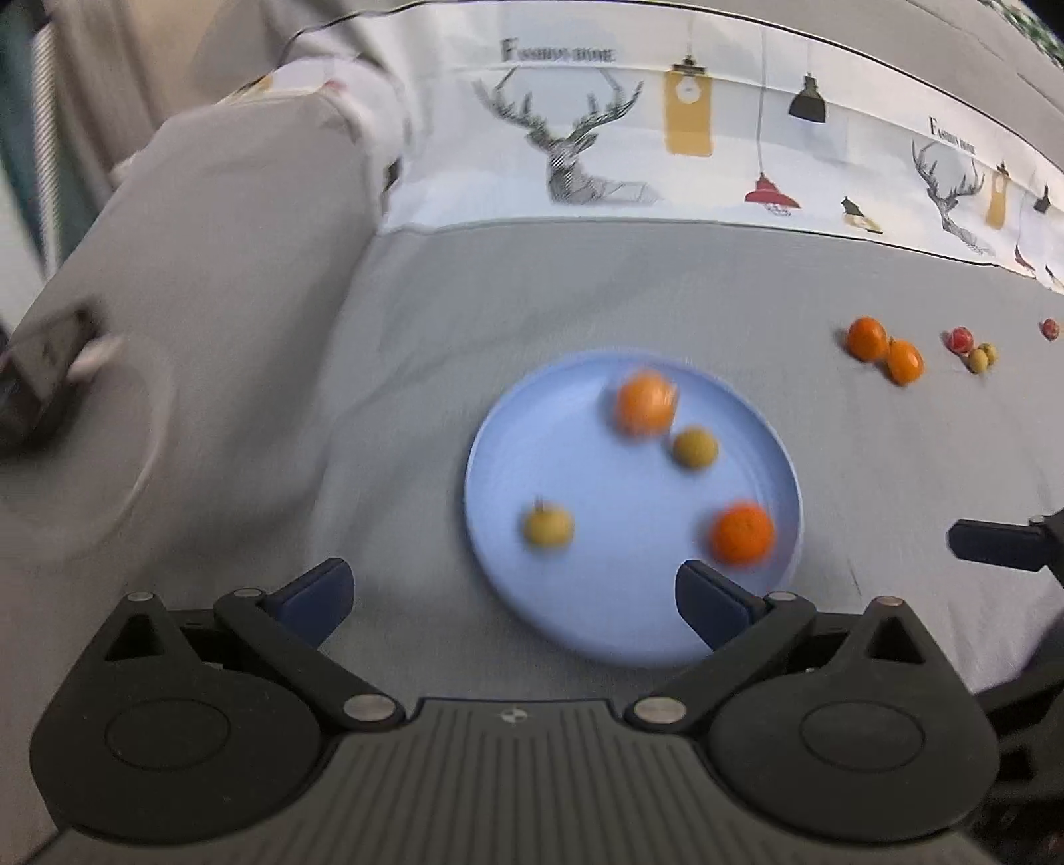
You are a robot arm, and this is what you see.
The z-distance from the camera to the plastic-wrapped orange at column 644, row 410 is 12 in.
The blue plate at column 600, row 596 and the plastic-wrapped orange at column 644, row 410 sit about 5 in from each other.
